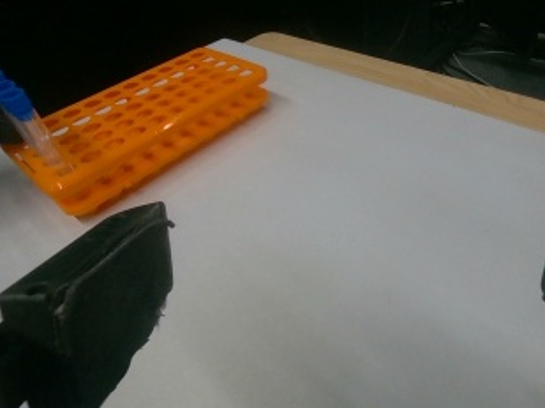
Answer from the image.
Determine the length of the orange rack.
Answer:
9.4 in.
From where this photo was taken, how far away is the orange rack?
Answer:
13.8 in.
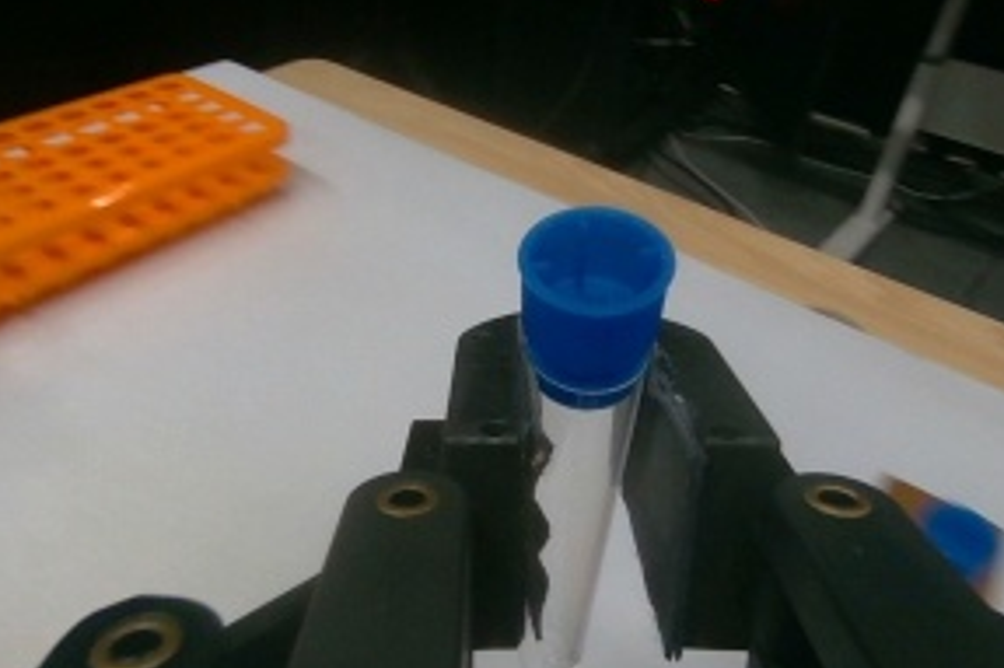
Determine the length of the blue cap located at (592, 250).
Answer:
0.8 in.
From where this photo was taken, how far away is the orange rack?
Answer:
15.7 in.
